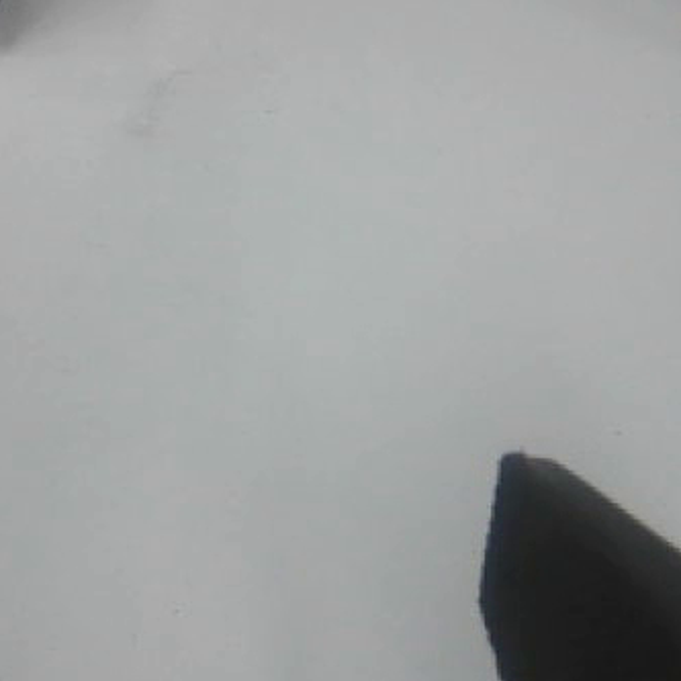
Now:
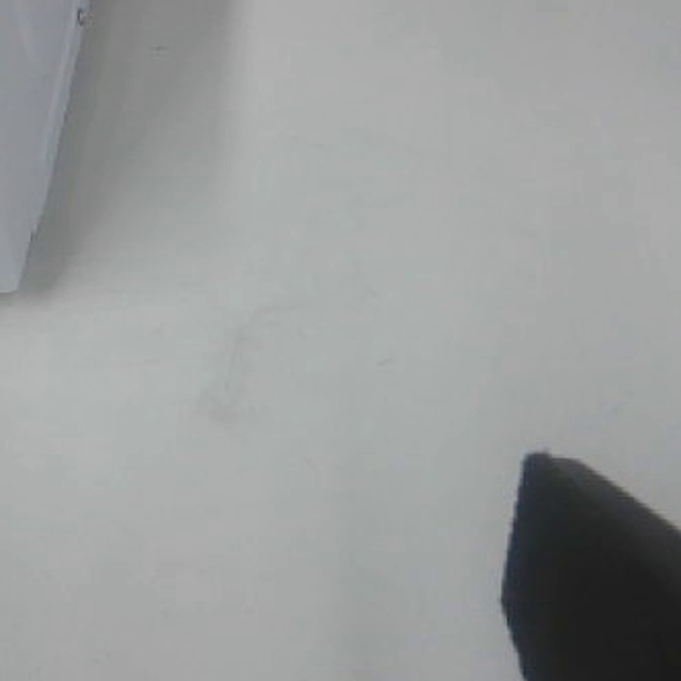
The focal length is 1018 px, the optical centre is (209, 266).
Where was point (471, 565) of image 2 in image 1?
[322, 236]
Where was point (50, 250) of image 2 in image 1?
[10, 18]
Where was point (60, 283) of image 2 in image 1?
[18, 39]
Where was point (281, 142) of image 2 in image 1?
out of view
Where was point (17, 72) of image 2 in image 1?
out of view
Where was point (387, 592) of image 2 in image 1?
[258, 247]
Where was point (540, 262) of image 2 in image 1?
[397, 61]
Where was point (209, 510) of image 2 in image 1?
[128, 189]
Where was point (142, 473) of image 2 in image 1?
[76, 163]
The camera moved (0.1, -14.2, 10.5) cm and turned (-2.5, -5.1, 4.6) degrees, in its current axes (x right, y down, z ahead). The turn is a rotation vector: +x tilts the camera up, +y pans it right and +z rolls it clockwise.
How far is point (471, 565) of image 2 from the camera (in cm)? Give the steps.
Same point in image 1: (322, 236)
Lens distortion: small
With the camera's turn undone = (322, 236) rotated by (2.5, 5.1, -4.6) degrees = (411, 178)
Shift in y = 178 - 565 = -387 px
Pixels from centre = 178 - 266 = -88 px
Depth = (focal length × move down - pixels from centre × move ahead) / shift = (1018 × (-14.2) - (-88) × 10.5) / (-387) = (-14455.6 - (-924)) / (-387) = -13531.6 / (-387) = 35.0 cm
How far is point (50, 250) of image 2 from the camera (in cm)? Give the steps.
Same point in image 1: (10, 18)
Lens distortion: small
With the camera's turn undone = (10, 18) rotated by (2.5, 5.1, -4.6) degrees = (80, -12)
Shift in y = -12 - 250 = -262 px
Pixels from centre = -12 - 266 = -278 px
Depth = (focal length × move down - pixels from centre × move ahead) / shift = (1018 × (-14.2) - (-278) × 10.5) / (-262) = (-14455.6 - (-2919)) / (-262) = -11536.6 / (-262) = 44.0 cm
